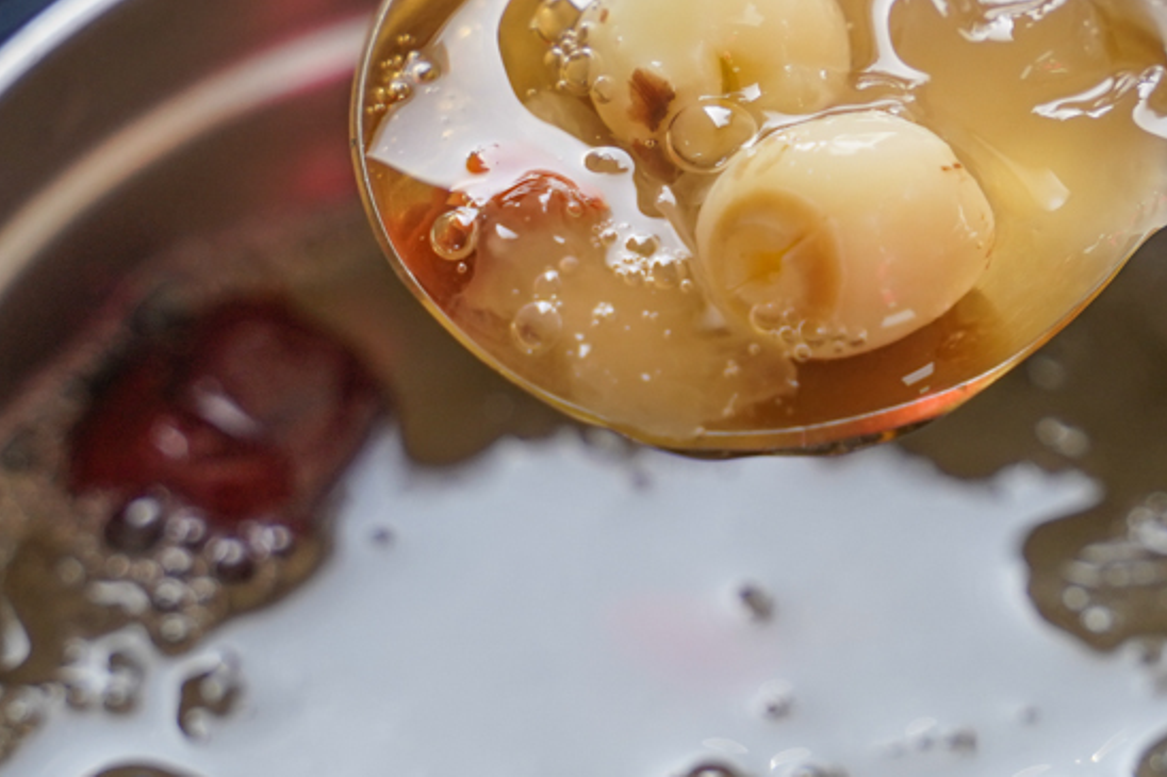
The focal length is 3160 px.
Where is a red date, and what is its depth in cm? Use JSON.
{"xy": [231, 416], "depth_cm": 23.2}
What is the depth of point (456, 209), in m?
0.203
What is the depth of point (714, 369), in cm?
20.2
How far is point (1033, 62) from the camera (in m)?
0.212
